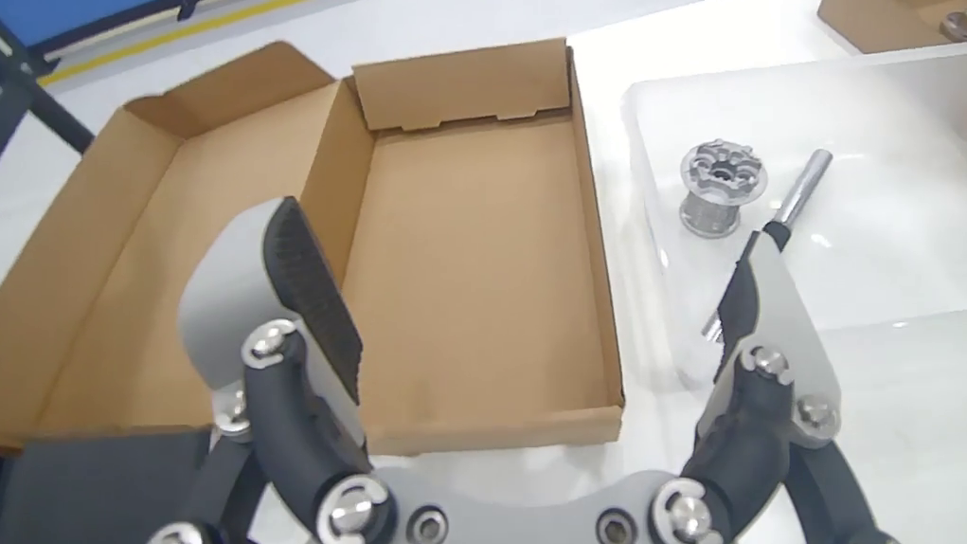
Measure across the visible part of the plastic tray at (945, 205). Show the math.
Actual size ≈ 18.7 cm
Opposite edges: (852, 57), (909, 321)
Apparent size = √((909 − 852)² + (321 − 57)²) = 270 px
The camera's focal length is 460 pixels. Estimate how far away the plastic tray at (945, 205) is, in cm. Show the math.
Distance from the camera = focal length × actual size ÷ apparent size = 460 × 18.7 ÷ 270 = 31.9 cm
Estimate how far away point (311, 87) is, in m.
0.428
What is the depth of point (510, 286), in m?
0.350
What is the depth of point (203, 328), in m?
0.090
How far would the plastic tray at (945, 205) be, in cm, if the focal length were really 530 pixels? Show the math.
Distance from the camera = focal length × actual size ÷ apparent size = 530 × 18.7 ÷ 270 = 36.7 cm
